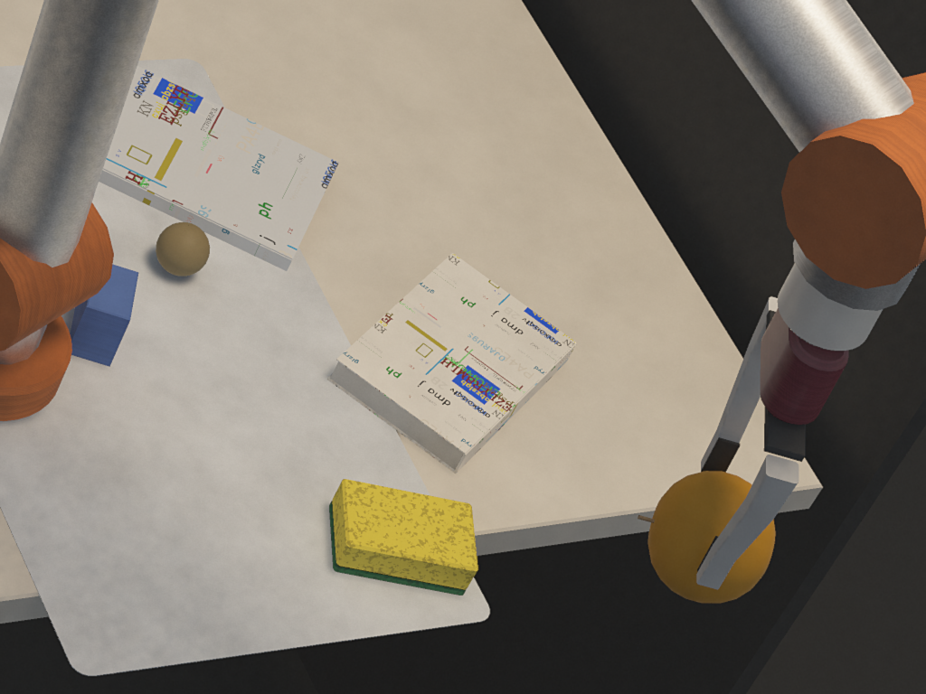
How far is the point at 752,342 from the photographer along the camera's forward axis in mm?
2261

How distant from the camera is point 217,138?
9.341 ft

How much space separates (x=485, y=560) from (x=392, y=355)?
61.3 centimetres

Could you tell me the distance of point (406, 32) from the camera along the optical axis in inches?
119.83

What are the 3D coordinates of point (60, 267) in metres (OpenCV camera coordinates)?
(-0.272, -0.054, 2.517)

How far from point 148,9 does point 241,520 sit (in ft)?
1.334

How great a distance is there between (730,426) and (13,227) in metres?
0.521

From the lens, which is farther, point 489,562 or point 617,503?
point 489,562

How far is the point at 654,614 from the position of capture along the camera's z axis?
3.109 metres

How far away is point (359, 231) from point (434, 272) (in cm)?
7.5

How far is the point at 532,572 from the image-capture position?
325.7cm

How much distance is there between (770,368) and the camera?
2.162 metres

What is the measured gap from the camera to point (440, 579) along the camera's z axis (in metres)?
2.612

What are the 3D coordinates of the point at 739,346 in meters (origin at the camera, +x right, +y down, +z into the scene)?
(0.221, 0.000, 2.978)

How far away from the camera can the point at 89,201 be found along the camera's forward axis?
8.193ft

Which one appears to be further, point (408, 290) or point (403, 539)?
point (408, 290)

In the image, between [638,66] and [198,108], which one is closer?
[198,108]
